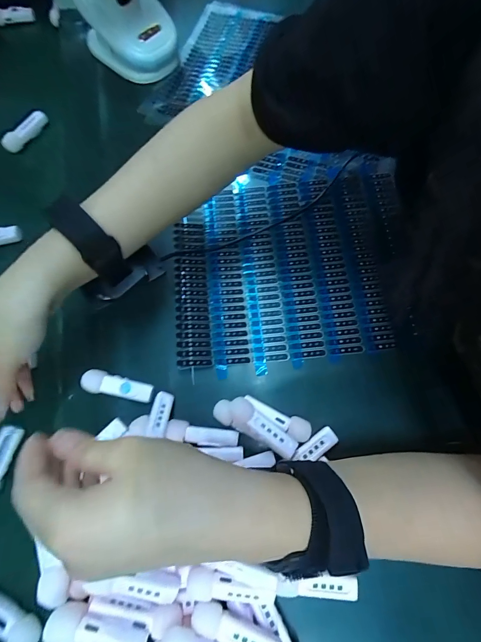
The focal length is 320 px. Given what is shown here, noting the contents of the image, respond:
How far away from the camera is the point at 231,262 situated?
1.118ft

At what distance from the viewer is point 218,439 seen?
0.274 metres

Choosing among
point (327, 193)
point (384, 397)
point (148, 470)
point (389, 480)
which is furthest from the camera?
point (327, 193)

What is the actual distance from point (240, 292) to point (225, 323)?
0.123 feet

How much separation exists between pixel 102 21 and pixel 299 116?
358 millimetres

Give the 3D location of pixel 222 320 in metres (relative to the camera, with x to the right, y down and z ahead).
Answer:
(-0.017, 0.000, 0.318)

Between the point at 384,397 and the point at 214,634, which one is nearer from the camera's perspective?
the point at 214,634

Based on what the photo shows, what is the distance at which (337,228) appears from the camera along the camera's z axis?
1.144ft

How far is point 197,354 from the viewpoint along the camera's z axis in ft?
0.991

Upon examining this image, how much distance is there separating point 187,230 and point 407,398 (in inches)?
10.76

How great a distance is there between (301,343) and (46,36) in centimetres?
61.6

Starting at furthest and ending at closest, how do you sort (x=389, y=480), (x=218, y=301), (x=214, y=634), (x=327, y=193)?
(x=327, y=193) > (x=218, y=301) > (x=214, y=634) > (x=389, y=480)

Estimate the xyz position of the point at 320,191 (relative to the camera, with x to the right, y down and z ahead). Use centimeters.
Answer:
(9.2, -14.7, 36.3)

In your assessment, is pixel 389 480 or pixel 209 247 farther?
pixel 209 247

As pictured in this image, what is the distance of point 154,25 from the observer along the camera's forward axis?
403 mm

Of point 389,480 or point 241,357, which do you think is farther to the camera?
point 241,357

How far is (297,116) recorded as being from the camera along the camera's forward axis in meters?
0.214

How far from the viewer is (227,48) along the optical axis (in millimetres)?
449

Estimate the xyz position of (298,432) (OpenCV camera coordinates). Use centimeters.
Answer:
(5.0, 9.6, 27.3)

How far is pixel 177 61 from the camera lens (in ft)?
1.404

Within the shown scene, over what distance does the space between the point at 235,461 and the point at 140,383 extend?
0.359 feet

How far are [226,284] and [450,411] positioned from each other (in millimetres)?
232

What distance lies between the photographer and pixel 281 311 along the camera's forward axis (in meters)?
0.322
